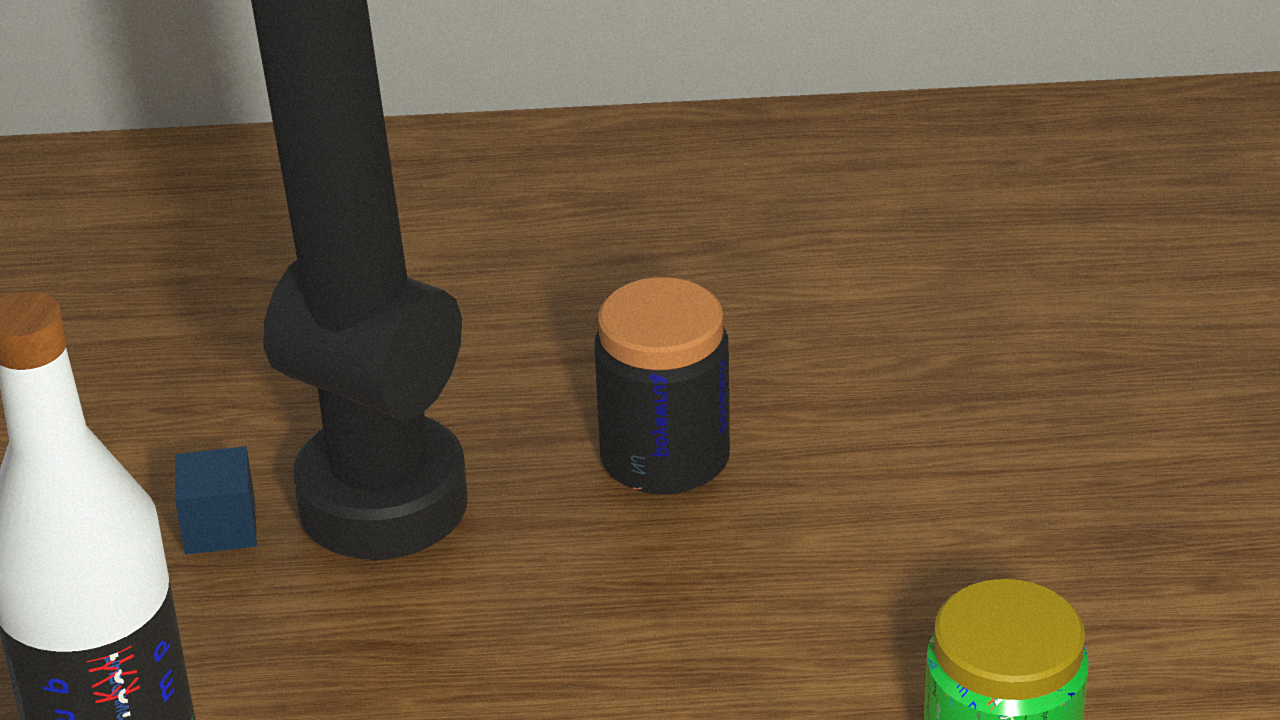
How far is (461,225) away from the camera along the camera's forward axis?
1650 mm

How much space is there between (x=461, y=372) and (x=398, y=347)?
20.4 centimetres

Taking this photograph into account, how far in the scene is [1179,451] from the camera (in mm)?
1459

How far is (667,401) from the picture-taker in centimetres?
139.7

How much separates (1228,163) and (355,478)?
614 millimetres

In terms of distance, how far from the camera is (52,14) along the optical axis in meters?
1.694

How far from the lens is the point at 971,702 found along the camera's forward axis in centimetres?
120.3

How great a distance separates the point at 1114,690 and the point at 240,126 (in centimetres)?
72.4

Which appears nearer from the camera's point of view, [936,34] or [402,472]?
[402,472]

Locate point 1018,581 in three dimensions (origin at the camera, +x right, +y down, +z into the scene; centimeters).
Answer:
(17.4, 10.2, 123.8)

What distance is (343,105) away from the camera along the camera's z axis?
4.104 ft

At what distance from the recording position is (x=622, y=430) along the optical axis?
1418 millimetres

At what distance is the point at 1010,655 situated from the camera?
120.0 cm

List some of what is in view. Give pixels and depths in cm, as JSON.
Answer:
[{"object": "jar", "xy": [1006, 655], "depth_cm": 120.0}]

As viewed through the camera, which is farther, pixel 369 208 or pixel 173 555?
pixel 173 555

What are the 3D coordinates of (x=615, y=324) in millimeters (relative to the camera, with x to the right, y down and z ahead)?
(-13, -18, 1398)

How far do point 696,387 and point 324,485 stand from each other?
201 millimetres

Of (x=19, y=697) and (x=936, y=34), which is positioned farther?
(x=936, y=34)
